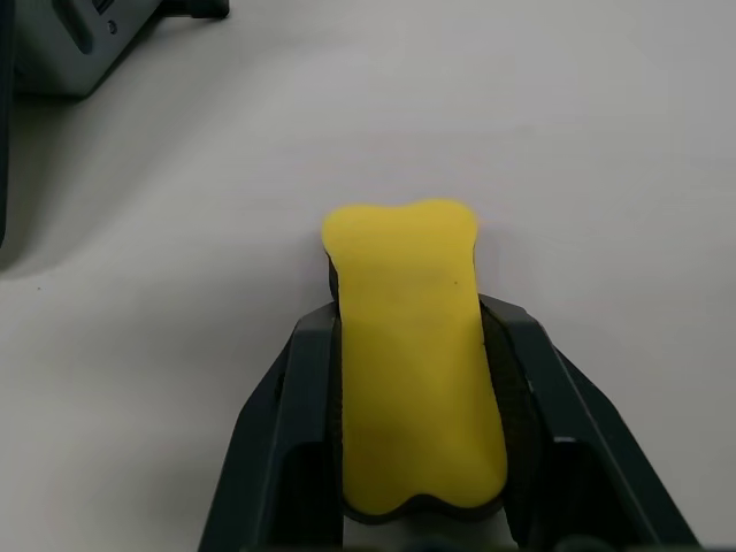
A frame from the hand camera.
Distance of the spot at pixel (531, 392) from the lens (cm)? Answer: Roughly 7 cm.
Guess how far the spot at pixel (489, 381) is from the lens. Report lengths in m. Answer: Around 0.08 m.
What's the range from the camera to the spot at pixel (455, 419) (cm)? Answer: Depth: 8 cm.
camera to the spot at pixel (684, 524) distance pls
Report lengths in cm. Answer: Around 5 cm.
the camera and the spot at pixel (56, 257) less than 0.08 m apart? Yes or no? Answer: No
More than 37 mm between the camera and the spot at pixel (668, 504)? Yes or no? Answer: Yes
